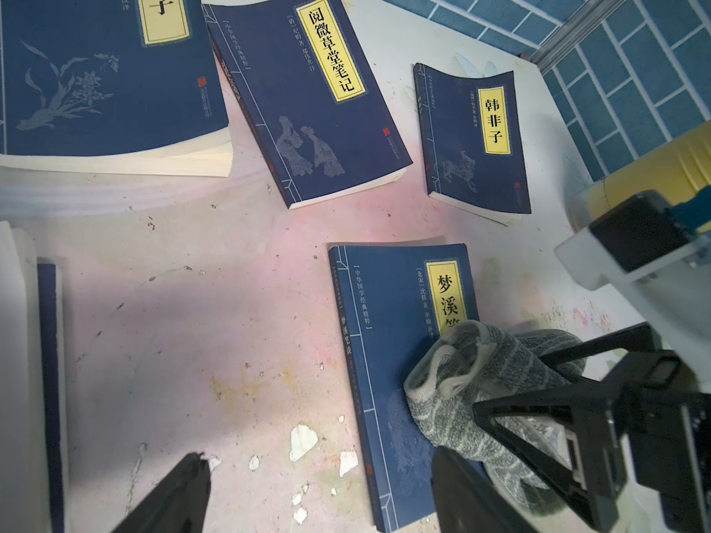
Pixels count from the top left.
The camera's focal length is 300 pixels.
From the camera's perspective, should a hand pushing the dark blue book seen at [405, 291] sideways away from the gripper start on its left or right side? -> left
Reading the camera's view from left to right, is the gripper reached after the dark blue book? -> no
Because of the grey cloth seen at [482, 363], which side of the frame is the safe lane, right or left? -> left
